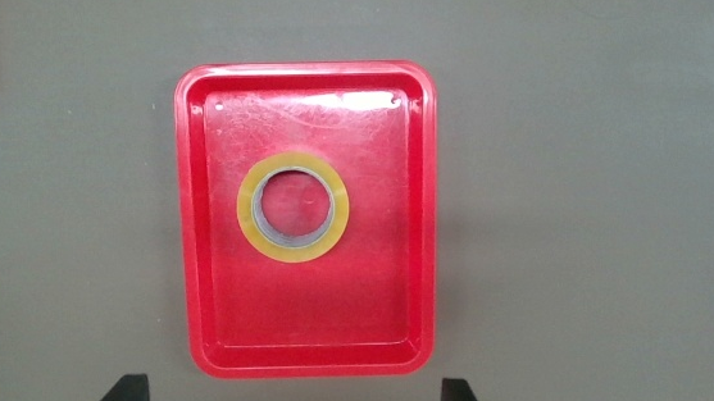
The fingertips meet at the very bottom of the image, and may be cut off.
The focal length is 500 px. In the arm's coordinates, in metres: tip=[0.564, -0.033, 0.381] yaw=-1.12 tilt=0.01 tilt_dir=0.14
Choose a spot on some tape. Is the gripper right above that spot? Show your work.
Tape: pixel (246, 209)
Where the gripper would land: (318, 231)
Offset right in the picture ≈ -0.070 m
Offset up in the picture ≈ 0.025 m
Picture right, in the arm's axes = (cos(yaw), sin(yaw)) = (cos(-1.12), sin(-1.12)) = (0.436, -0.900)
Picture up, in the arm's axes = (-sin(yaw), cos(yaw)) = (0.900, 0.436)
Move = offset right × picture right + offset up × picture up = -0.070 × (0.436, -0.900) + 0.025 × (0.900, 0.436) = (-0.008, 0.074) m
Goal = tip + move = (0.564, -0.033) + (-0.008, 0.074) = (0.556, 0.041) m
Length of the move = √((-0.008)² + 0.074²) = 0.074 m
Lined up (within 0.02 m)? 0.074 ≥ 0.02, so no
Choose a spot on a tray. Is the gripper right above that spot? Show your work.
Tray: pixel (368, 299)
Where the gripper would land: (318, 231)
Offset right in the picture ≈ 0.055 m
Offset up in the picture ≈ -0.083 m
Picture right, in the arm's axes = (cos(yaw), sin(yaw)) = (cos(-1.12), sin(-1.12)) = (0.436, -0.900)
Picture up, in the arm's axes = (-sin(yaw), cos(yaw)) = (0.900, 0.436)
Move = offset right × picture right + offset up × picture up = 0.055 × (0.436, -0.900) + (-0.083) × (0.900, 0.436) = (-0.051, -0.086) m
Goal = tip + move = (0.564, -0.033) + (-0.051, -0.086) = (0.513, -0.119) m
Length of the move = √((-0.051)² + (-0.086)²) = 0.100 m
Lined up (within 0.02 m)? 0.100 ≥ 0.02, so no
